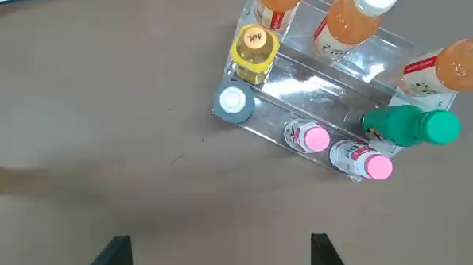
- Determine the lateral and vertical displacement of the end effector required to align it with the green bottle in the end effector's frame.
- Right by 245mm; up by 26mm
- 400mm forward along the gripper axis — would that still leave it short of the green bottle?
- No
